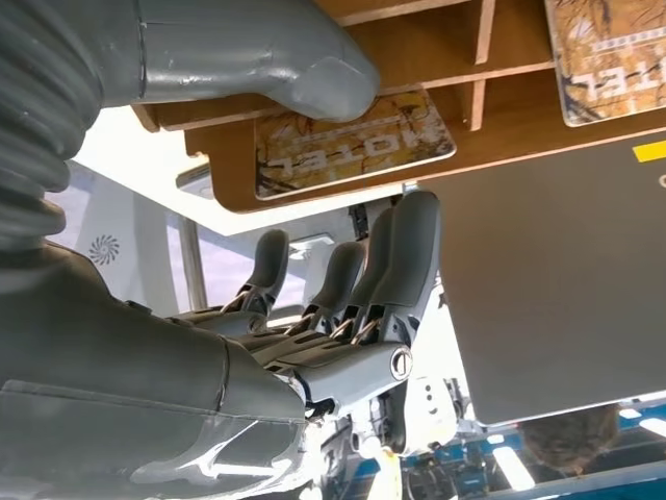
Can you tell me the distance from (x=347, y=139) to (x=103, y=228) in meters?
1.467

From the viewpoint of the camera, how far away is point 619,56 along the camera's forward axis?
129 mm

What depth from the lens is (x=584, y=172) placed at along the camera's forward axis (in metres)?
0.276

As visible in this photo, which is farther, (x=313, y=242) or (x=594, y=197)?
(x=313, y=242)

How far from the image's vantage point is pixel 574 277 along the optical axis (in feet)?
0.823

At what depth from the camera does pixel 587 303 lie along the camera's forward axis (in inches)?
9.57

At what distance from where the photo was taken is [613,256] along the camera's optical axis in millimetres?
250

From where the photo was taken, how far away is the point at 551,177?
281 millimetres

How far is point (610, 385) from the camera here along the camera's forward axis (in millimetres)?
223

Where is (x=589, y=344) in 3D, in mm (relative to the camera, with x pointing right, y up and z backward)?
(142, -52, -234)

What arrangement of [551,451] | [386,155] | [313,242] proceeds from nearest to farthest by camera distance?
[386,155]
[551,451]
[313,242]

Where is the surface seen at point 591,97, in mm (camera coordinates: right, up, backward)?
(80, 47, -132)

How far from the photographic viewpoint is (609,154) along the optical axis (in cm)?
27.7

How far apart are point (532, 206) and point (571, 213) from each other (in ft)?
0.078

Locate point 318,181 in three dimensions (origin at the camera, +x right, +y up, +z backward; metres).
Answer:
(-0.003, 0.018, -0.121)

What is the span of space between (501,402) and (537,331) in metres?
0.045

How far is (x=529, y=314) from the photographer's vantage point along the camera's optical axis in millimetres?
249

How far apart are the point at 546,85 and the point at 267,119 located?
10.2 centimetres

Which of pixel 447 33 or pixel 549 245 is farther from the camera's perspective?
pixel 549 245

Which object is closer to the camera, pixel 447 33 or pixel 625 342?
pixel 447 33

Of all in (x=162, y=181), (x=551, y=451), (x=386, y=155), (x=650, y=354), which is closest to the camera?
(x=386, y=155)

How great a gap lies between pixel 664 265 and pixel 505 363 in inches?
4.30
